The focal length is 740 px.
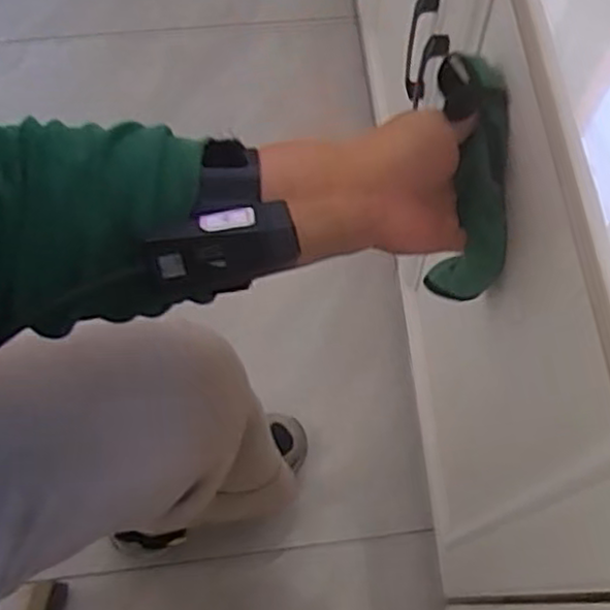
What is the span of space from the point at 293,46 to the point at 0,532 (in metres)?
0.811

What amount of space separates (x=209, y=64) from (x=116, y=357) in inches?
27.72

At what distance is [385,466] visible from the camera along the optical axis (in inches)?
35.80

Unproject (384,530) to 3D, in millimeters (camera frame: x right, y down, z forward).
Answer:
(94, 262, 882)

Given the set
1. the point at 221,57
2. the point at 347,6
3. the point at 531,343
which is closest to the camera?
the point at 531,343

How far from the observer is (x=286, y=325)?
0.945m

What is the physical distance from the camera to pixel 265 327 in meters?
0.947

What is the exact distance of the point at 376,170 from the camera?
38.3 centimetres

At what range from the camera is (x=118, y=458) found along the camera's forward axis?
1.685 feet

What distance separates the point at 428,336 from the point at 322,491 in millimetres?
228

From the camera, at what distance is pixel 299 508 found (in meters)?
0.909

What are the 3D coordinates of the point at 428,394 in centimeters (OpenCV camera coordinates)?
(15.1, 10.8, 90.1)

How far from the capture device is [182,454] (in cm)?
52.6

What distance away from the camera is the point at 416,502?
0.885 metres

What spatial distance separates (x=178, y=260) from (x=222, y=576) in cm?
62.9

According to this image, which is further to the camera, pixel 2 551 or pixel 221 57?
pixel 221 57

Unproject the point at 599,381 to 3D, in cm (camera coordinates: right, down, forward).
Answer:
(32.5, 8.5, 80.6)

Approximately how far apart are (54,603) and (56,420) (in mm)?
424

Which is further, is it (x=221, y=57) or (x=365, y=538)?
(x=221, y=57)

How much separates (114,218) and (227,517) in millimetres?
478

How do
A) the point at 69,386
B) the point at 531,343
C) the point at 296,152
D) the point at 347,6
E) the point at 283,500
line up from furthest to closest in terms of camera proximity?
the point at 347,6, the point at 531,343, the point at 283,500, the point at 69,386, the point at 296,152

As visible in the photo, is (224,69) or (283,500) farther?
(224,69)

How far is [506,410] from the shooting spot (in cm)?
86.2
